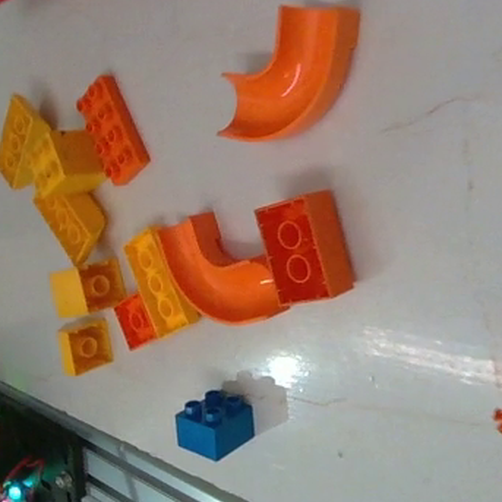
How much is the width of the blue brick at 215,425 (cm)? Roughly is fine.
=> I'd estimate 4 centimetres.
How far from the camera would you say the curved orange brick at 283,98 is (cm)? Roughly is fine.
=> 27 centimetres, roughly.
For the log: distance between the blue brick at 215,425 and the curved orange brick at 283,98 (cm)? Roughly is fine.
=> 18 centimetres or so.
